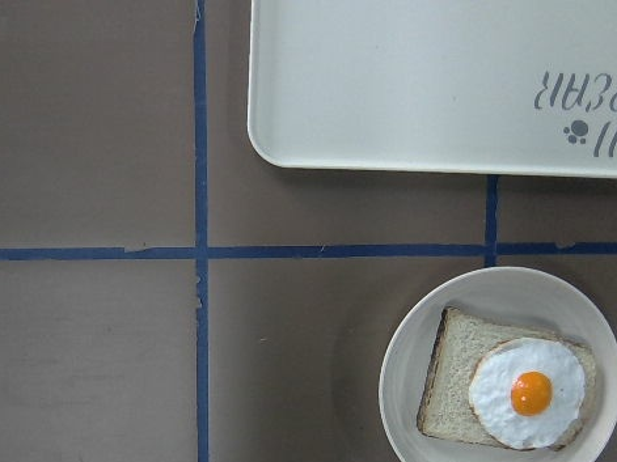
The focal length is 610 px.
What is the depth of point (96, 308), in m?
0.515
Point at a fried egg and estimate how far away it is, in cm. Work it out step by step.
Pixel: (528, 382)
Opposite edges: (469, 393), (583, 393)
Span in the image = 583 - 469 = 114 px
True span ~ 9.4 cm
Depth = focal length * true span / span in the image = 610 * 9.4 / 114 = 50.3 cm
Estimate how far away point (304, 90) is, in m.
0.494
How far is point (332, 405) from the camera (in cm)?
52.3
